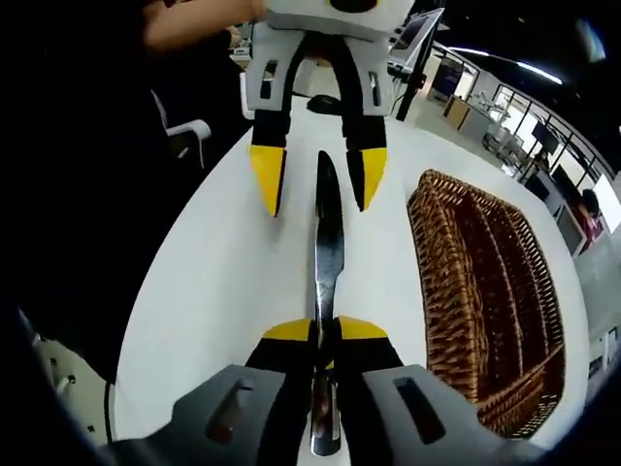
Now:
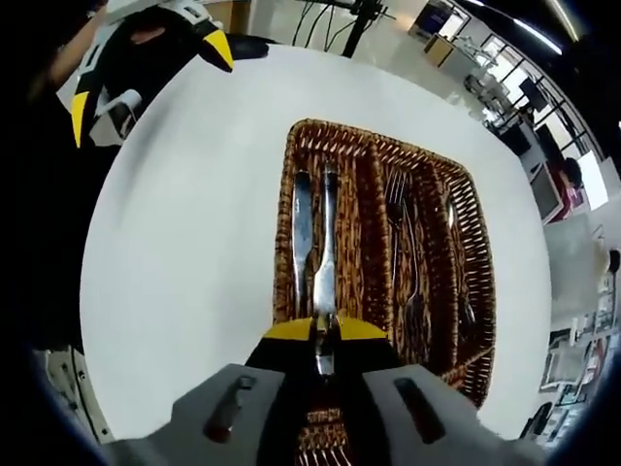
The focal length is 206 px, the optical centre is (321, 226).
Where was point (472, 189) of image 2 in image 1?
[527, 227]
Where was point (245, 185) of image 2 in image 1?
[380, 221]
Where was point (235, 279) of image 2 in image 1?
[389, 302]
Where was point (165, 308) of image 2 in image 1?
hidden
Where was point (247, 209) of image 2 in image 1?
[388, 240]
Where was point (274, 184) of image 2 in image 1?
[403, 223]
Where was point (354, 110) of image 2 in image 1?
hidden
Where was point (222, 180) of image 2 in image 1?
[358, 213]
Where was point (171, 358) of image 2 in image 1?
hidden
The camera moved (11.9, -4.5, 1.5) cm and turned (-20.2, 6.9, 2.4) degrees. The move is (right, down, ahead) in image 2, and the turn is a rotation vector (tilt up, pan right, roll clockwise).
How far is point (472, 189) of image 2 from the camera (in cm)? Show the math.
Same point in image 1: (527, 227)
Lens distortion: too large to triangulate
Depth by eye ≈ 23.2 cm
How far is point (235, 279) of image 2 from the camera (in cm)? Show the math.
Same point in image 1: (389, 302)
Lens distortion: too large to triangulate
Depth by eye ≈ 17.1 cm
